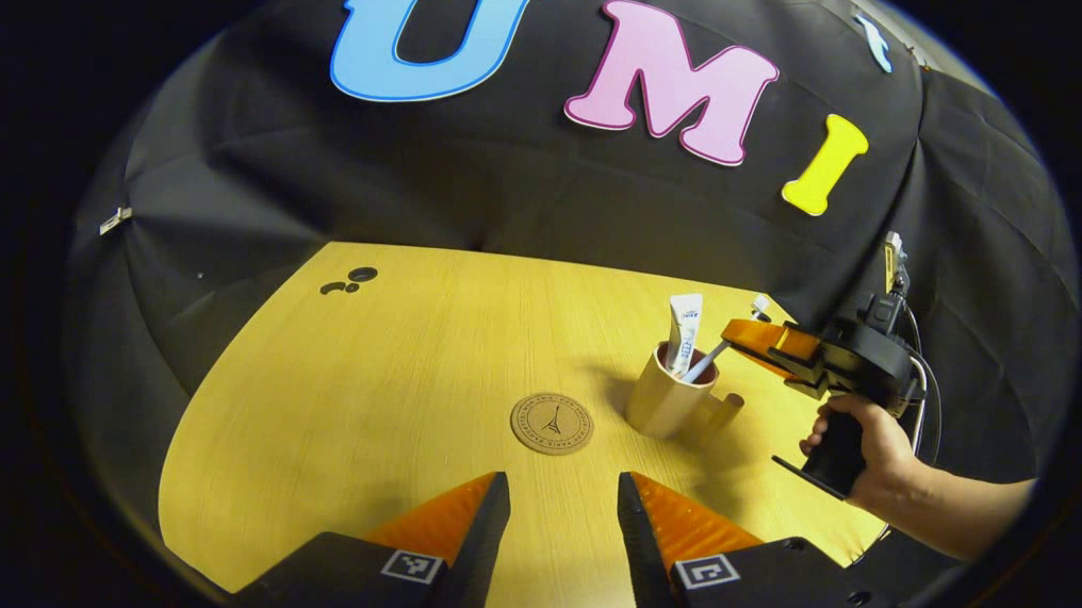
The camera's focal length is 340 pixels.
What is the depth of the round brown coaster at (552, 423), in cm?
38.6
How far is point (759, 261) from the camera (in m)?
0.72
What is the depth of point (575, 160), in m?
0.52
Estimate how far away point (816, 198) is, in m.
0.56
